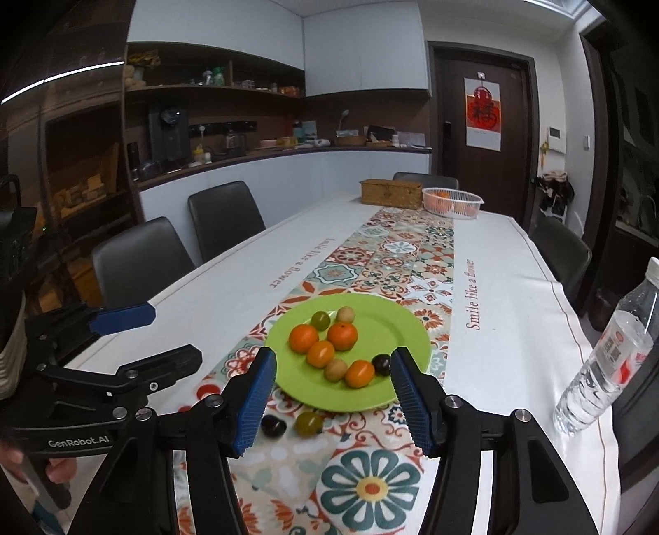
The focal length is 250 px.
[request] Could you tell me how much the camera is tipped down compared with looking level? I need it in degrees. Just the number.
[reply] 27
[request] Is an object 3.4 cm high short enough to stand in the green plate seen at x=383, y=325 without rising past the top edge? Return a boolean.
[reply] False
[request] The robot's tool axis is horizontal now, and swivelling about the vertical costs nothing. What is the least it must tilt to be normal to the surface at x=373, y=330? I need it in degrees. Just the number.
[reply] 85
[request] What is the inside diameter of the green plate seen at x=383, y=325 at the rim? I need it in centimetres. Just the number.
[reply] 19.4
